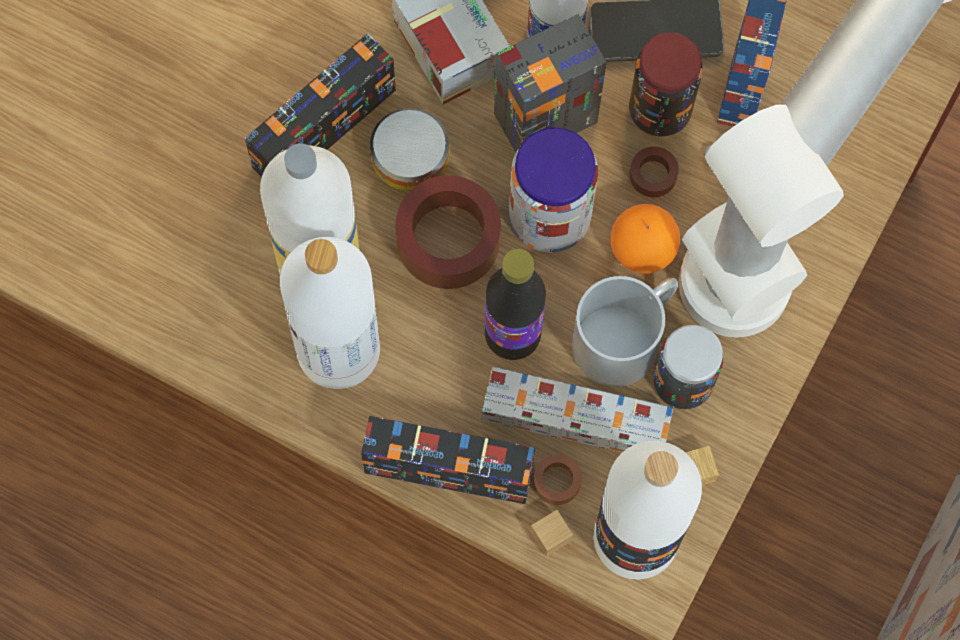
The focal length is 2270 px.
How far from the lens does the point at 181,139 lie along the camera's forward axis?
97.04 inches

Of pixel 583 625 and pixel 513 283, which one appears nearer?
pixel 513 283

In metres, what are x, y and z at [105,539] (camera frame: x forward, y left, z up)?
(3.038, 0.501, -0.294)

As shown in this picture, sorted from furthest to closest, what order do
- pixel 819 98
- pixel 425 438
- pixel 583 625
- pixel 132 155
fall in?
1. pixel 583 625
2. pixel 132 155
3. pixel 425 438
4. pixel 819 98

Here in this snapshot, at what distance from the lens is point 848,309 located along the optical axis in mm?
3142

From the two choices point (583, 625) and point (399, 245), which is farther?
point (583, 625)

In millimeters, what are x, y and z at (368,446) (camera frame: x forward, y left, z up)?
(2275, 112, -127)

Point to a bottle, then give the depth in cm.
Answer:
[307, 199], 216.1 cm

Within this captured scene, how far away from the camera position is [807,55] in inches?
98.42

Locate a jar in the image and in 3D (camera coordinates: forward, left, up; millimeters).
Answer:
(552, 189), at (2289, -73, 132)

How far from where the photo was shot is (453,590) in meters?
3.02

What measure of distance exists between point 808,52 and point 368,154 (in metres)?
0.50

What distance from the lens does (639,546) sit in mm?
2171

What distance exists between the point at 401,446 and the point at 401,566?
782 millimetres

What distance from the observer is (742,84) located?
236.3 cm

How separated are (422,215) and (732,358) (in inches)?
14.33

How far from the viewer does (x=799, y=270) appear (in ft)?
7.54

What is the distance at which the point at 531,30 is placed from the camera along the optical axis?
8.087 ft

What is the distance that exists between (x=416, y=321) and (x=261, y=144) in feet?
0.81
